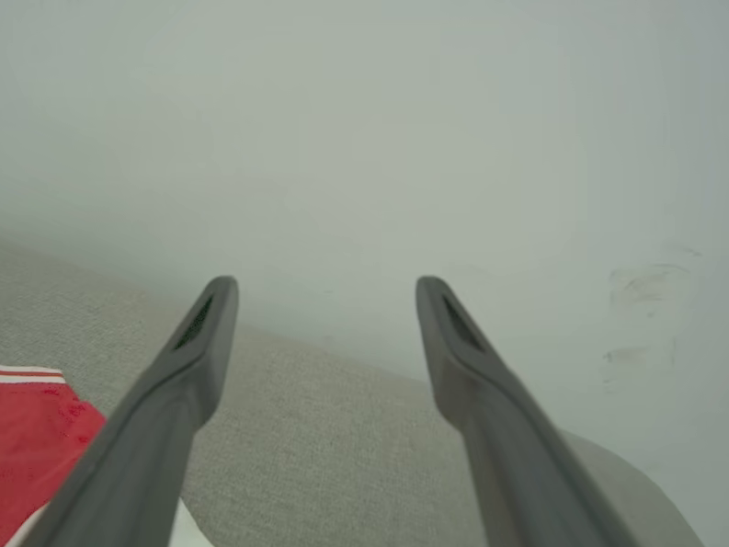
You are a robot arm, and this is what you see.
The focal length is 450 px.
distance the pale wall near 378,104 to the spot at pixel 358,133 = 4 cm
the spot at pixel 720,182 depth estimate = 50 cm
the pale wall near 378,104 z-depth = 49 cm
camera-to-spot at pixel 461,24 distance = 46 cm
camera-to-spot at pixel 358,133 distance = 51 cm
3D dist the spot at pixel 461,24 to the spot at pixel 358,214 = 23 cm
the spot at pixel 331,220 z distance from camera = 55 cm
